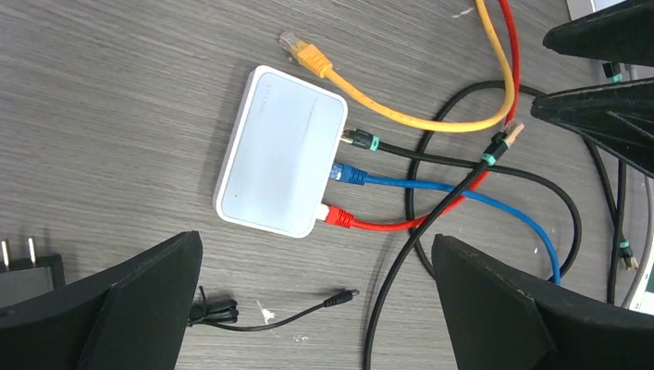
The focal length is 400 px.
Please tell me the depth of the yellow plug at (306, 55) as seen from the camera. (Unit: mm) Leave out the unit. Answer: 267
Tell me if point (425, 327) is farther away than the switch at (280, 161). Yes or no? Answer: Yes.
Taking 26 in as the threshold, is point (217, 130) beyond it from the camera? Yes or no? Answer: No.
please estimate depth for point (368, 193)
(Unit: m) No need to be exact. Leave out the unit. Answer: 0.32
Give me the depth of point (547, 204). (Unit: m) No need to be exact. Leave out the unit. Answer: 0.40
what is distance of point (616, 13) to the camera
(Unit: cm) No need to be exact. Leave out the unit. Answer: 21
